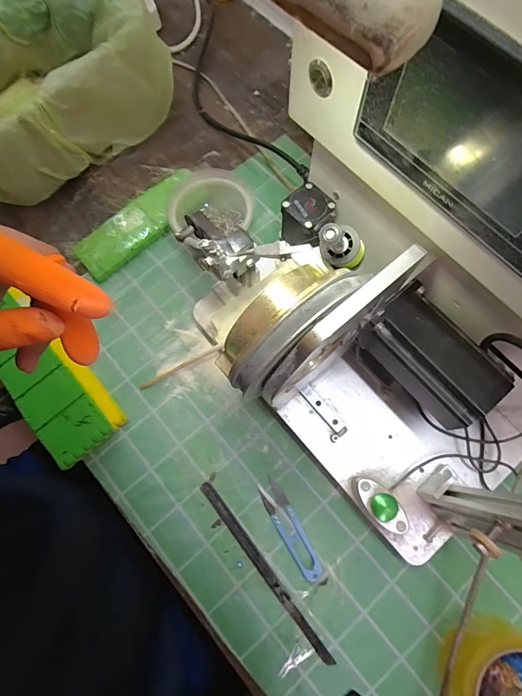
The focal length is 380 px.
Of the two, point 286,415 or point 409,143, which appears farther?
point 286,415

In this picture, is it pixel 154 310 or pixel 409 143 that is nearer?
pixel 409 143

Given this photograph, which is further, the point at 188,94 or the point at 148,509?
the point at 188,94

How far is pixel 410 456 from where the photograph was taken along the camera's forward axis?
1.267ft

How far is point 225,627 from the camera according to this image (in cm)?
36.6

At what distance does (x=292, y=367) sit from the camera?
242 millimetres

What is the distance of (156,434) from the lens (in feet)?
1.385

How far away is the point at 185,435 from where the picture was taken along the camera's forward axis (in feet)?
1.379

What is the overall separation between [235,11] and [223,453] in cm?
73.6

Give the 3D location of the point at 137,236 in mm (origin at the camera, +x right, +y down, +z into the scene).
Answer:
(-161, -145, 494)

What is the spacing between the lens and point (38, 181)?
1.617ft

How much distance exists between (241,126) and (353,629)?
63.4 cm

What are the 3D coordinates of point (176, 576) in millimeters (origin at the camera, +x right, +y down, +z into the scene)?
(-85, 229, 380)

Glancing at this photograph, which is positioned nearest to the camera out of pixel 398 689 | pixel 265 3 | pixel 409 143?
pixel 409 143

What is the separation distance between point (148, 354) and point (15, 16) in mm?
473

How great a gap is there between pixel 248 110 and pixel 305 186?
0.928 ft

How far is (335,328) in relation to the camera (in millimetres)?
226

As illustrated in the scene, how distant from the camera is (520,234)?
0.197m

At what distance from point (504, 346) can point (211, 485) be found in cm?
30.9

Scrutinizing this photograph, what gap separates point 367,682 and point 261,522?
0.166m

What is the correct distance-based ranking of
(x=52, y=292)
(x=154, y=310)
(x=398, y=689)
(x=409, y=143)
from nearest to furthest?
(x=52, y=292) < (x=409, y=143) < (x=398, y=689) < (x=154, y=310)

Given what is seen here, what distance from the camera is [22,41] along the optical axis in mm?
505

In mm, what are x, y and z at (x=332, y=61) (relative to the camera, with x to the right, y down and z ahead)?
(44, -176, 233)
